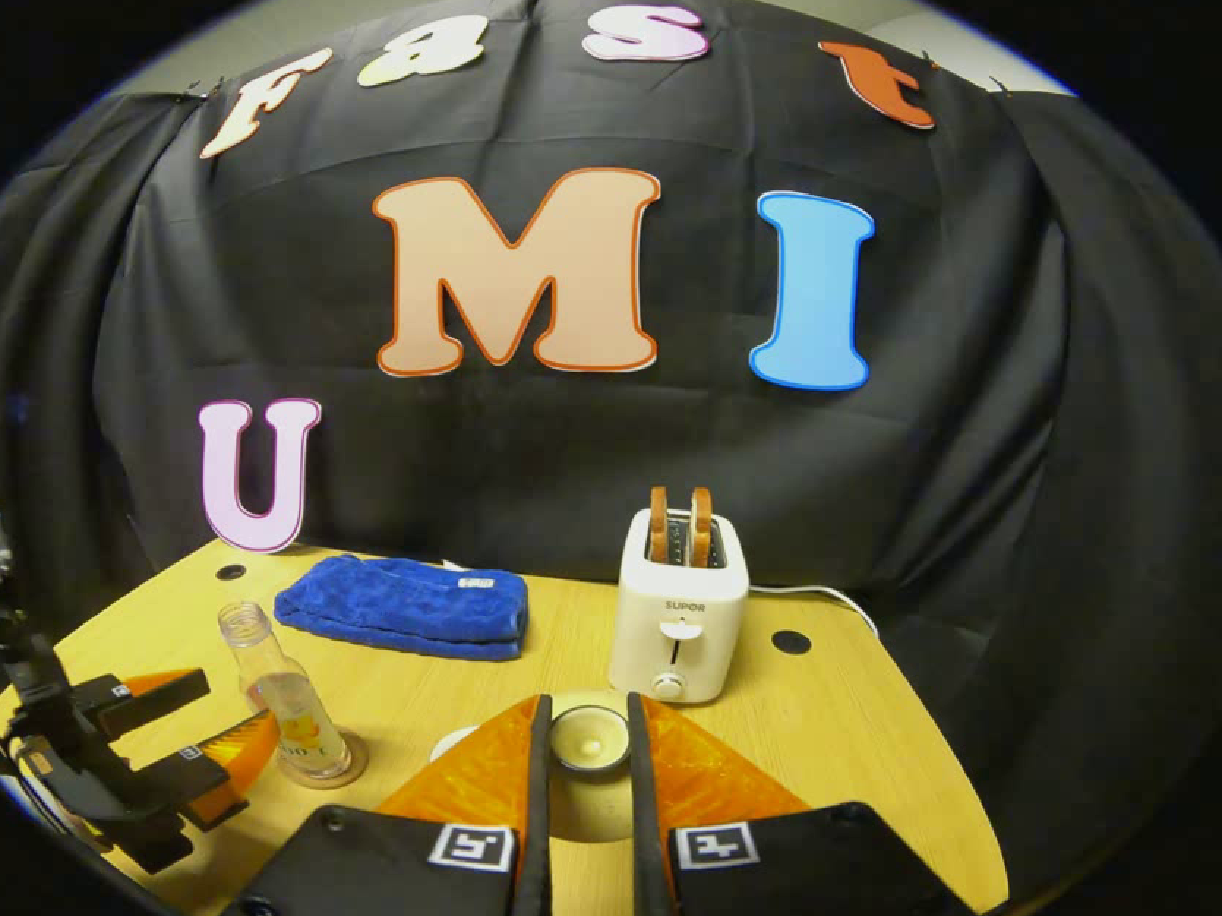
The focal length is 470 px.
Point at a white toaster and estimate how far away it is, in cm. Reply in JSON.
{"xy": [679, 599], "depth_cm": 40.1}
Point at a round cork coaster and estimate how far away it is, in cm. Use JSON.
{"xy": [353, 741], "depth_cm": 35.5}
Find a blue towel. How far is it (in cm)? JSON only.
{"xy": [406, 606], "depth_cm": 55.8}
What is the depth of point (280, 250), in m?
0.520
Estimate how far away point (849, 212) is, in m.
0.431
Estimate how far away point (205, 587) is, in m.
0.555
